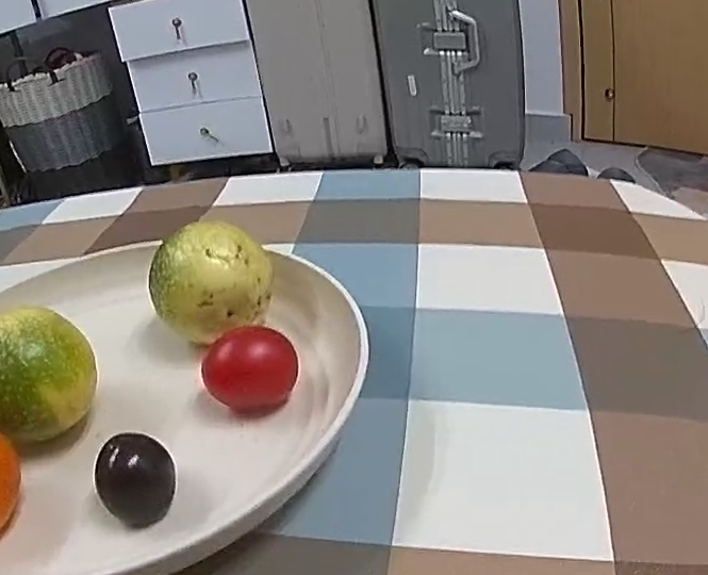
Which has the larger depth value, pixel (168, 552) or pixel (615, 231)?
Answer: Pixel (615, 231).
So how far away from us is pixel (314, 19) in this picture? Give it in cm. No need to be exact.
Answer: Roughly 152 centimetres.
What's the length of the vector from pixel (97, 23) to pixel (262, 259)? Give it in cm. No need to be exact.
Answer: Roughly 204 centimetres.
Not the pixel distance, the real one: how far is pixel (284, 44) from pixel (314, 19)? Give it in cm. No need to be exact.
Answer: Roughly 10 centimetres.
